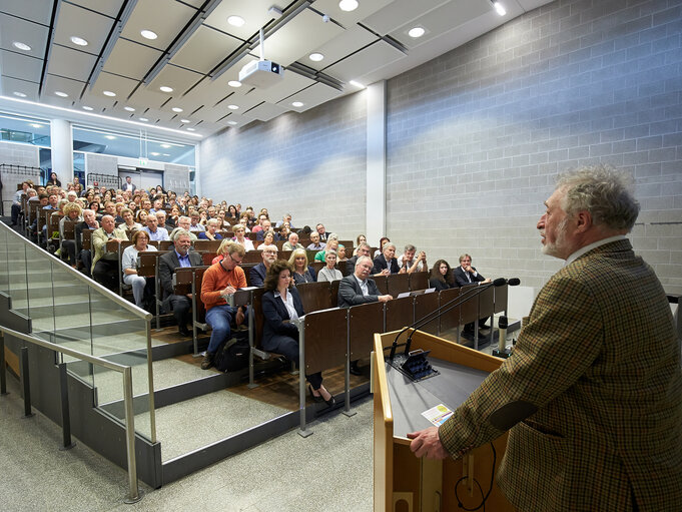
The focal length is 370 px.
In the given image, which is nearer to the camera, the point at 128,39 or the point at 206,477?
the point at 206,477

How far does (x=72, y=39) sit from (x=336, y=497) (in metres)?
7.70

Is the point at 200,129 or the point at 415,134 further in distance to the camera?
the point at 200,129

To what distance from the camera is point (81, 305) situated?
8.16 feet

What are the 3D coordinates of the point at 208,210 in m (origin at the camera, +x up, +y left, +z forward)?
(1.07, 3.14, 8.55)

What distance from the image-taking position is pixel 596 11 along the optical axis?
5229mm

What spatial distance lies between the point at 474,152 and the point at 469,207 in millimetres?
968

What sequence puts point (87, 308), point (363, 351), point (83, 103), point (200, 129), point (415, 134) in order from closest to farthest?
point (87, 308) < point (363, 351) < point (415, 134) < point (83, 103) < point (200, 129)

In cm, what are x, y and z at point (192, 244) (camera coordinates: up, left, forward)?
(16, 211, 512)

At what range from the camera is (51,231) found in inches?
223

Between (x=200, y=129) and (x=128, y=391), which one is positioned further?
(x=200, y=129)

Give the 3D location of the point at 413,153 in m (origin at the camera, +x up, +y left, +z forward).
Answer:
(2.05, -1.43, 7.39)

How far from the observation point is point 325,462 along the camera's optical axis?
226 centimetres

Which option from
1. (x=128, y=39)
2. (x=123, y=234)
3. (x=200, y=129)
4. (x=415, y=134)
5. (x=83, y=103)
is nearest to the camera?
(x=123, y=234)

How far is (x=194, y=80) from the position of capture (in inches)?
288

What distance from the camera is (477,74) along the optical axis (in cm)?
648

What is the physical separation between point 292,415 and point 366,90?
24.4ft

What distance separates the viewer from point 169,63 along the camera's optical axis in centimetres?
640

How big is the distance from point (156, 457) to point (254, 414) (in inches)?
31.6

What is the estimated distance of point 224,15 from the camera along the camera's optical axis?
506 centimetres

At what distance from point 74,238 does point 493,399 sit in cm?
611

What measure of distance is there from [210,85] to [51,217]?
3.99 meters

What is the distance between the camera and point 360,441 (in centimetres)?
251
